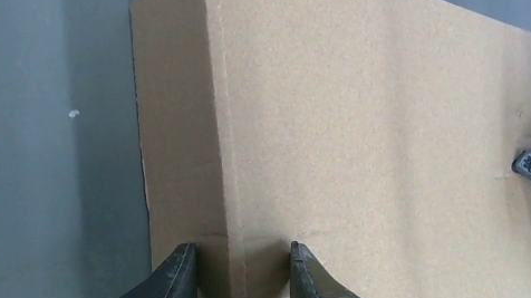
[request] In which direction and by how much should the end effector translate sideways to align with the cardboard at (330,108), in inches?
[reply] 1.3 inches right
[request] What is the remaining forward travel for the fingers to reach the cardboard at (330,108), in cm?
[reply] 5.1 centimetres
